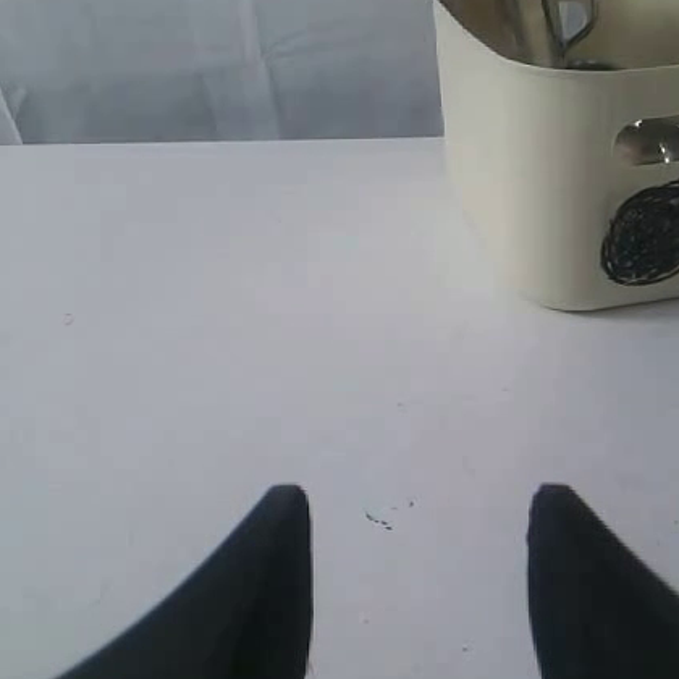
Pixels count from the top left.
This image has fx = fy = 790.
How far to the side of the end effector does the circle bin at (539,220) lie? Report lengths in mm. -> right by 68 mm
What depth does the camera see the circle bin at (539,220) at? Report lengths in mm. -> 422 mm
